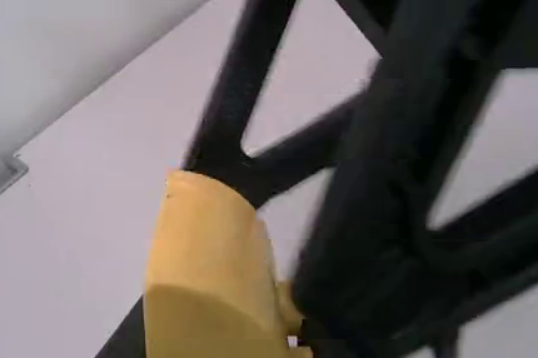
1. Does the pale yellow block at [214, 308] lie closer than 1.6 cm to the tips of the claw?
no
